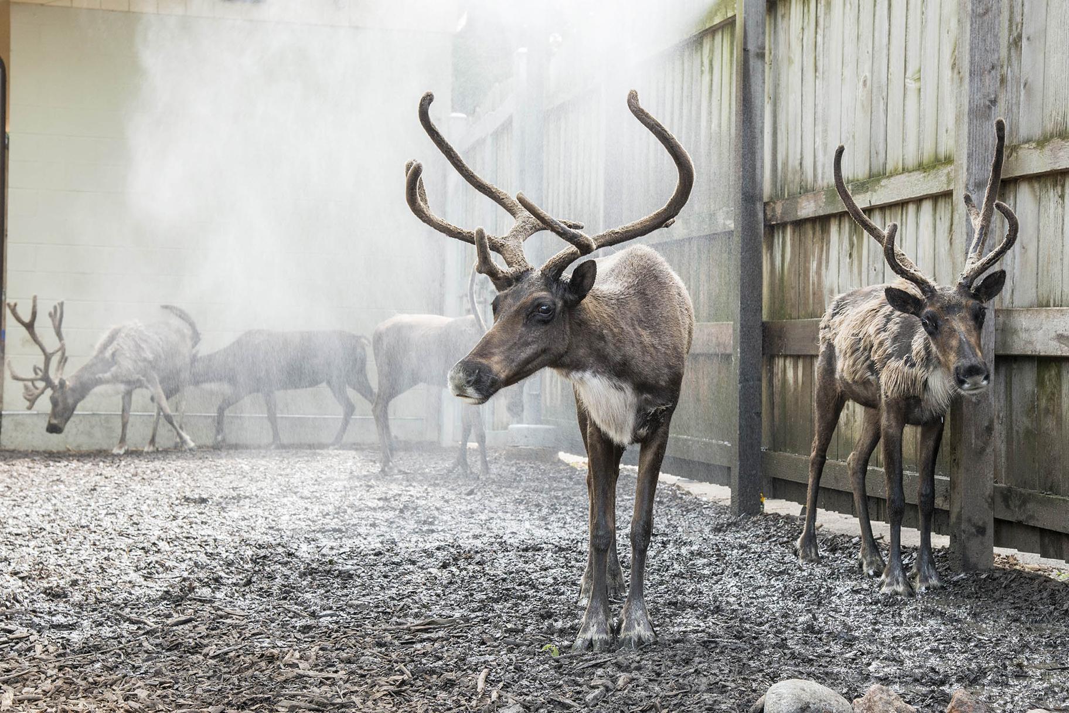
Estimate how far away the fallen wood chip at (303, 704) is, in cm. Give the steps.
Endpoints: (276, 706), (323, 708)
True size ≈ 15.7 cm
Apparent size = √((323 - 276)² + (708 - 706)²) = 47 px
Focal length ≈ 940 px
Depth = focal length × true size / apparent size = 940 × 15.7 / 47 = 314.0 cm
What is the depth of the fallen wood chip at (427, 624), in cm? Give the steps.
Endpoints: (383, 630), (461, 619)
True size ≈ 33.8 cm
Apparent size = √((461 - 383)² + (630 - 619)²) = 79 px
Depth = focal length × true size / apparent size = 940 × 33.8 / 79 = 402.2 cm
